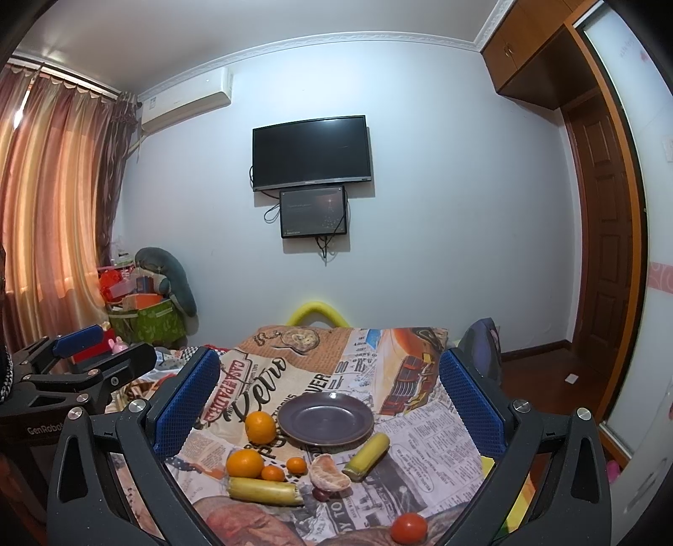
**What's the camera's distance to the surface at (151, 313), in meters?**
It's 1.377 m away.

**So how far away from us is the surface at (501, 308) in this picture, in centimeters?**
Depth: 151.4 cm.

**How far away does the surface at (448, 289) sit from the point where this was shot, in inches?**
60.4 in or so.

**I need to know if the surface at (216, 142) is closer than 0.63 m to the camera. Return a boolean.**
false

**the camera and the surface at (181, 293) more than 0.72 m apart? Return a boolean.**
true

